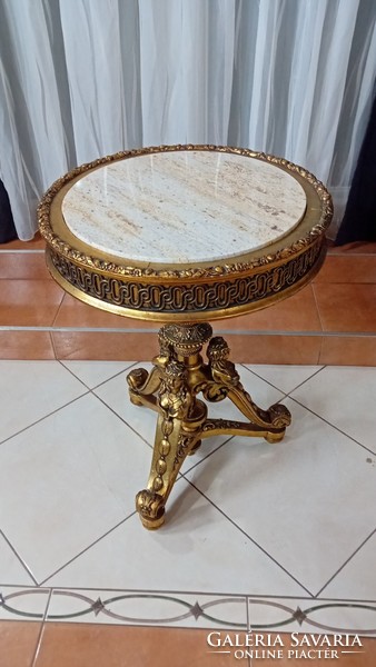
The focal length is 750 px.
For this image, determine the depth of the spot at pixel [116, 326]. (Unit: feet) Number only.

5.9

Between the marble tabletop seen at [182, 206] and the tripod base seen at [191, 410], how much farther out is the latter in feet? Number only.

0.8

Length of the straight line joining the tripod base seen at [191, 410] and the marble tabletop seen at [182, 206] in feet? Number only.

1.4

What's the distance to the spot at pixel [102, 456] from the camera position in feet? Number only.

5.0

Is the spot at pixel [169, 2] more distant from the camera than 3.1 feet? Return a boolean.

true

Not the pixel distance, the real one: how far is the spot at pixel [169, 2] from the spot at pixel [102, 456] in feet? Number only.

3.3

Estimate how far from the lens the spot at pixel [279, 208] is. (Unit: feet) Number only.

3.8

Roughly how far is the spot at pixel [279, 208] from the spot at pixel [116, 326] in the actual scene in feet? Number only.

2.4

